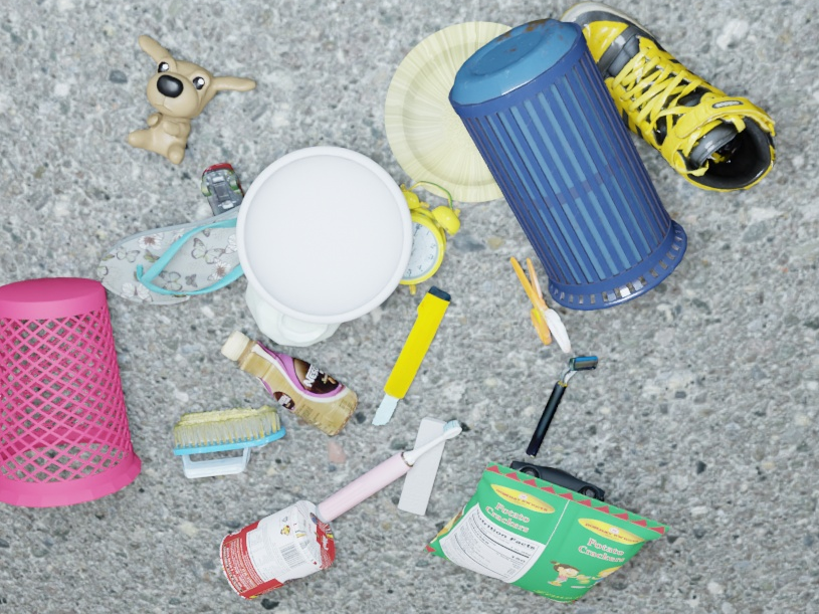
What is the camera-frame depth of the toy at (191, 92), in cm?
95.9
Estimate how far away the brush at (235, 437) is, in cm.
111.7
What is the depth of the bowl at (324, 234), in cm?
94.0
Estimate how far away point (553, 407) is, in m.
1.04
